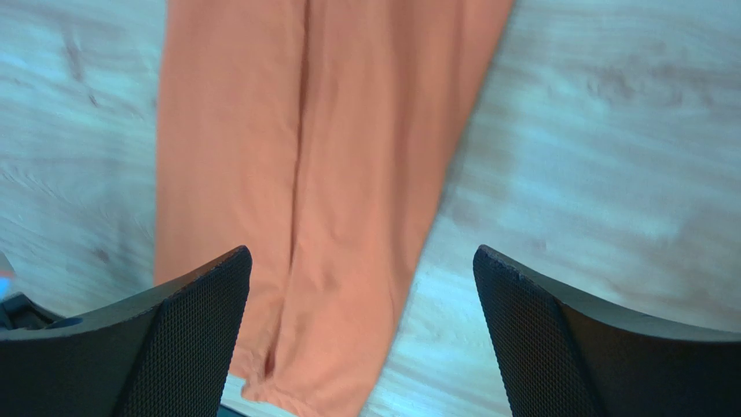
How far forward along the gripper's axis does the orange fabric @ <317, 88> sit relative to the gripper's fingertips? 13.4 cm
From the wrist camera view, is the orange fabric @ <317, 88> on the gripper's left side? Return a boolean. True
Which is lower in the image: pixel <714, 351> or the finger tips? Pixel <714, 351>
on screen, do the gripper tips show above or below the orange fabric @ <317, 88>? Below
